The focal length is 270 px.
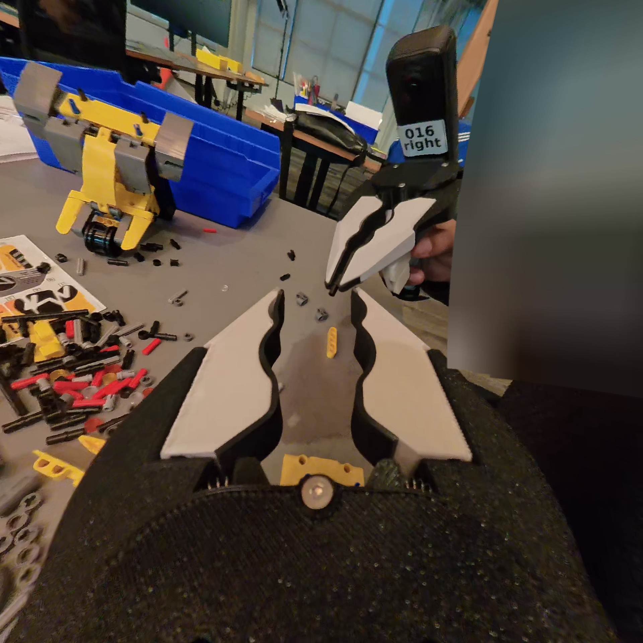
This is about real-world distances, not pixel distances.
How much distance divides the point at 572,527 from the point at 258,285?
32.0 centimetres

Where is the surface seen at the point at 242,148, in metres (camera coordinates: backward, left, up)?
(-0.499, 0.145, 0.319)

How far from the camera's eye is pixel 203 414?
2.80 inches

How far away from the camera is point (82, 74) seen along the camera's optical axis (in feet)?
1.271

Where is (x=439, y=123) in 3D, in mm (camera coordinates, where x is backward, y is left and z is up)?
(-211, -92, 154)

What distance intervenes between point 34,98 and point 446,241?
35.2 centimetres

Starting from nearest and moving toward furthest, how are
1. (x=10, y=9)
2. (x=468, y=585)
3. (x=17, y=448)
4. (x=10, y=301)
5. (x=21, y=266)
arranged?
(x=468, y=585) < (x=17, y=448) < (x=10, y=301) < (x=21, y=266) < (x=10, y=9)

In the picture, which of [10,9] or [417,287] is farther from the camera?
[10,9]

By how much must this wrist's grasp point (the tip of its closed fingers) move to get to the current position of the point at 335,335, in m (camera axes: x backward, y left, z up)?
(-0.135, -0.015, -0.029)

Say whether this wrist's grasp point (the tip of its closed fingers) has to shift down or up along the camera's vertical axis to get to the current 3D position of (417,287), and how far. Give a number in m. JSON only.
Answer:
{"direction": "up", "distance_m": 0.021}

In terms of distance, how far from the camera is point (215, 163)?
1.101 feet

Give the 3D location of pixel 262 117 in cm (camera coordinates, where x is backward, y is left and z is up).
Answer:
(-137.6, 30.2, 104.0)

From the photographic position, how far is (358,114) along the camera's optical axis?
83.43 inches

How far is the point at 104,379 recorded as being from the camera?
0.183m

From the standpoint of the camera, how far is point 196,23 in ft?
13.701

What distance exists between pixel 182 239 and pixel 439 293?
1.030ft

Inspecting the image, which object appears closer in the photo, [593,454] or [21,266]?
[593,454]

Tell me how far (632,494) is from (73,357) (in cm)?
34.1

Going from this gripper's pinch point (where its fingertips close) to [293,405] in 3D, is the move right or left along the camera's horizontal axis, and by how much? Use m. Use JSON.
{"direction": "left", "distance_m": 0.023}

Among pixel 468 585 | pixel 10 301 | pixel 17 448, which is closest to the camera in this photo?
pixel 468 585

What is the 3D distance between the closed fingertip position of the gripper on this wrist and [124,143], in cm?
23.7

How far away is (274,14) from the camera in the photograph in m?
4.815

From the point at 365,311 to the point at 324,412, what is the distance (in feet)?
0.436

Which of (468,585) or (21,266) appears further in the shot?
(21,266)

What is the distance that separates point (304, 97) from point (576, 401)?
256.3 cm

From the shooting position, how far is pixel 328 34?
4983 mm

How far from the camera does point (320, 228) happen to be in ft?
1.672
